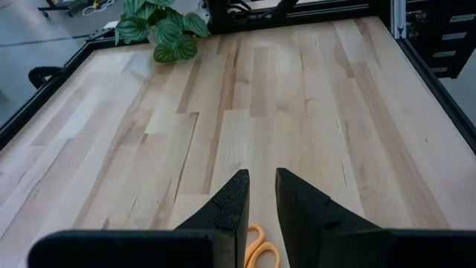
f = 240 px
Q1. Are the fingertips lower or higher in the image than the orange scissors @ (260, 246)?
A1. The fingertips are higher in the image.

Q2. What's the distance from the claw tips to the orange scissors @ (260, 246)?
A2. About 6.6in straight-line.

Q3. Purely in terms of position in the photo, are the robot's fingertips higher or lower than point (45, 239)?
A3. The robot's fingertips are higher in the photo.

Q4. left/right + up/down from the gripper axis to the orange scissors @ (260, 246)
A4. Go 0.4in to the right and 5.4in down.

